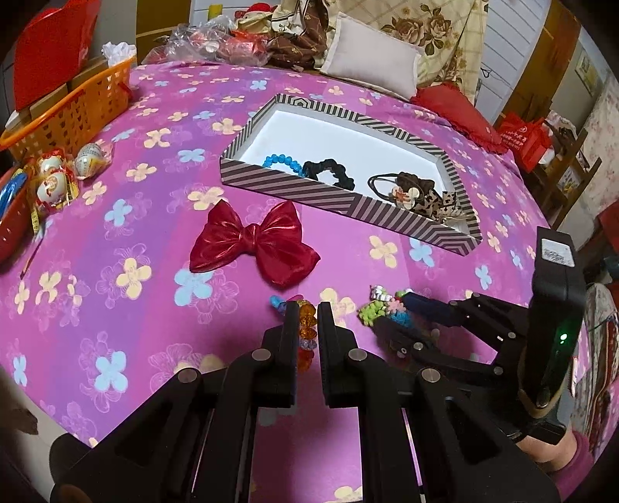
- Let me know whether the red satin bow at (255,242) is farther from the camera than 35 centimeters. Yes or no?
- No.
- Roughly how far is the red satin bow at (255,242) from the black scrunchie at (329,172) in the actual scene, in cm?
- 15.5 centimeters or so.
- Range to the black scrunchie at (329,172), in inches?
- Maybe 11.7 inches.
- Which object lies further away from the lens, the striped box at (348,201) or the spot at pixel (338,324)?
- The more distant is the striped box at (348,201).
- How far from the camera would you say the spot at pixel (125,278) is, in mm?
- Estimated at 170 millimeters.
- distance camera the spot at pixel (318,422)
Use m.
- The camera is 0.145 meters from the spot at pixel (318,422).
